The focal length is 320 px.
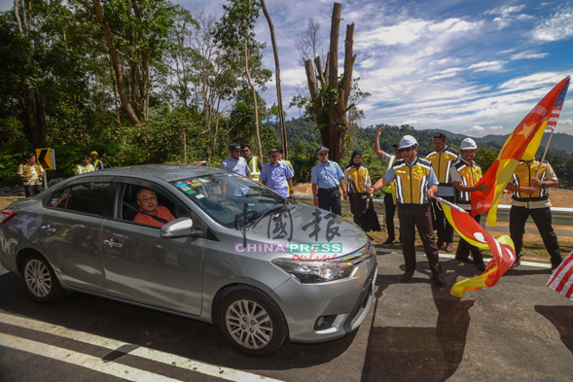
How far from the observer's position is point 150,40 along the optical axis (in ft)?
57.2

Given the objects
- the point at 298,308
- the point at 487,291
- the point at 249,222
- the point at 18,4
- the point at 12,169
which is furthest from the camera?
the point at 18,4

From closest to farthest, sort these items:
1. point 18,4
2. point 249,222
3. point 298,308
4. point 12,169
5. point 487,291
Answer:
point 298,308
point 249,222
point 487,291
point 12,169
point 18,4

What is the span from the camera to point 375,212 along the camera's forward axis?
6939 millimetres

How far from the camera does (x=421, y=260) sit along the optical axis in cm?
535

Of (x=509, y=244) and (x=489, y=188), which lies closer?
(x=509, y=244)

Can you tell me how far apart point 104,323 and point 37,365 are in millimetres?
716

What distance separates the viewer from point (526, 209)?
475 cm

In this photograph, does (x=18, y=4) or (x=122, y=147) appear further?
(x=18, y=4)

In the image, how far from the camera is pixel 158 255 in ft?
9.87

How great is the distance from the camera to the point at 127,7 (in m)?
17.0

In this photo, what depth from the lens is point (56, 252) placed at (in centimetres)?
357

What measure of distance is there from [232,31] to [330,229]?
78.3ft

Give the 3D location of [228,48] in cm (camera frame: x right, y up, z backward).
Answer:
(-494, 1211, -2748)

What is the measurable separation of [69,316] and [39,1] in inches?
734

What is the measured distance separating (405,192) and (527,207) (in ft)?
6.37

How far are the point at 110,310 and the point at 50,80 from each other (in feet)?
62.3

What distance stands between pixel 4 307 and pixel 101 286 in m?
1.58

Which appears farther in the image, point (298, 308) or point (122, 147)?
point (122, 147)

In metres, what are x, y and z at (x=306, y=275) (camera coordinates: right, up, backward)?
(0.17, -0.69, -2.63)

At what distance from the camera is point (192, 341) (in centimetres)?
316

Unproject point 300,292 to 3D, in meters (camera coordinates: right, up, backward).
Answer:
(0.11, -0.81, -2.59)

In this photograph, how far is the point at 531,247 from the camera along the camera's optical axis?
19.3ft
